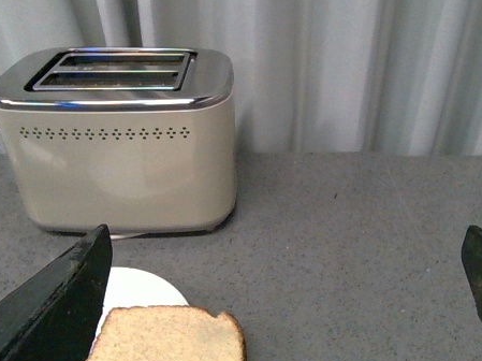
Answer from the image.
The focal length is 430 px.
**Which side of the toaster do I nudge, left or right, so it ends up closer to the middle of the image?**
Left.

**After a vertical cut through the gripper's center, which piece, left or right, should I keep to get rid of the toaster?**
Right.

